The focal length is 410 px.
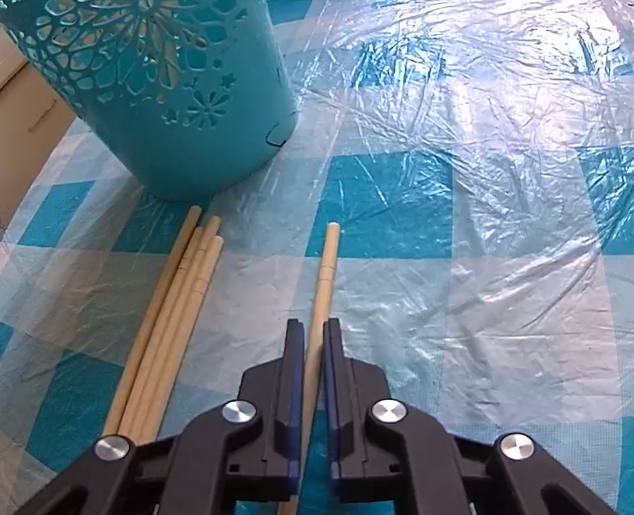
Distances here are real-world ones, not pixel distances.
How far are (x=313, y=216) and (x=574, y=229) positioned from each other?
0.102m

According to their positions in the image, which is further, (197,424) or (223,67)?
(223,67)

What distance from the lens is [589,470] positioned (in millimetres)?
80

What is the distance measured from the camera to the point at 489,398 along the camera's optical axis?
0.340 feet

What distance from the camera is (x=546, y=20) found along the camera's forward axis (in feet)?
0.648

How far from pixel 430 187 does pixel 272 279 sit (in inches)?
2.80

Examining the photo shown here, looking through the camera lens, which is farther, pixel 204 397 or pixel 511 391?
pixel 204 397

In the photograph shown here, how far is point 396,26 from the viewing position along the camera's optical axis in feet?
0.778

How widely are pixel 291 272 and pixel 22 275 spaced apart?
18.7 cm

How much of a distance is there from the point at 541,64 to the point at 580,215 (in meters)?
0.105

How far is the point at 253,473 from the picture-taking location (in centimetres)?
6.8

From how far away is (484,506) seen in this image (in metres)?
0.064

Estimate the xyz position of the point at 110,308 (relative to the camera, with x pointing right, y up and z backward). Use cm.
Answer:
(-9.5, -2.5, -17.0)

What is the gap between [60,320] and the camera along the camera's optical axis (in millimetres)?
176

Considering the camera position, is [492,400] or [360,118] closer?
[492,400]

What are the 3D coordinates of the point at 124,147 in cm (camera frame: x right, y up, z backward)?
(-8.8, 4.9, -16.5)

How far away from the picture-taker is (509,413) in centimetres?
9.9

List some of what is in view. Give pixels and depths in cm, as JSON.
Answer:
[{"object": "plastic-covered checked tablecloth", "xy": [514, 188], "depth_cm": 14.1}]
